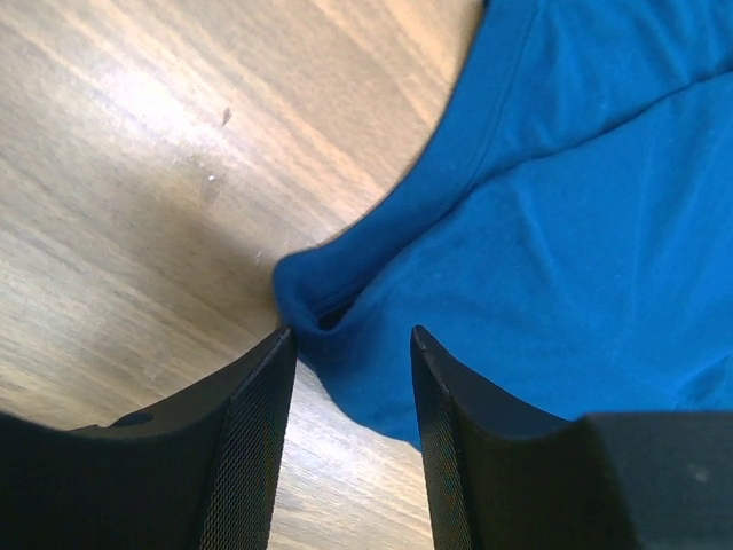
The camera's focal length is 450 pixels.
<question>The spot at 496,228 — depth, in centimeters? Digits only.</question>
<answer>18.7</answer>
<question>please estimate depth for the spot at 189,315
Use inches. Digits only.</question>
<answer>6.0</answer>
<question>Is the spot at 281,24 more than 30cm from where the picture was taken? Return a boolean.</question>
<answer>false</answer>
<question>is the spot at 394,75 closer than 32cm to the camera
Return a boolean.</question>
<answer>true</answer>
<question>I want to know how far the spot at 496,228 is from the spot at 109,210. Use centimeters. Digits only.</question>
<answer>14.2</answer>
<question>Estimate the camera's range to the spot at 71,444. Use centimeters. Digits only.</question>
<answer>4.1</answer>
